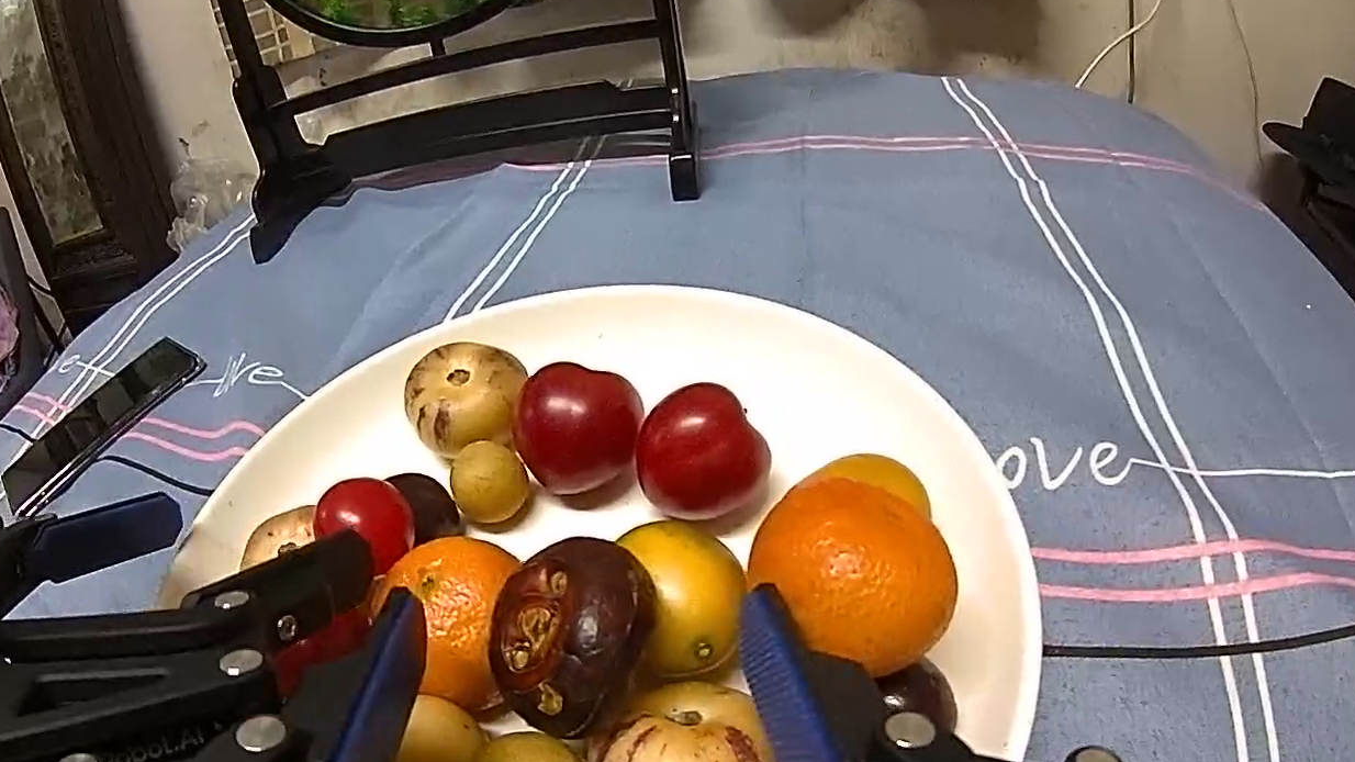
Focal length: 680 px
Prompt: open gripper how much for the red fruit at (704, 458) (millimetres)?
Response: The breadth of the red fruit at (704, 458) is about 35 millimetres.

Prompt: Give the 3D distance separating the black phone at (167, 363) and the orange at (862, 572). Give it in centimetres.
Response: Taking depth into account, the black phone at (167, 363) and the orange at (862, 572) are 40.8 centimetres apart.

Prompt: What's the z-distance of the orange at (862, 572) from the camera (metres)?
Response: The camera is separated from the orange at (862, 572) by 0.119 metres.

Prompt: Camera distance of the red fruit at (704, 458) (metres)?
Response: The red fruit at (704, 458) has a depth from the camera of 0.181 metres.

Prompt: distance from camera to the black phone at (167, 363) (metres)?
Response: The camera is separated from the black phone at (167, 363) by 0.365 metres.

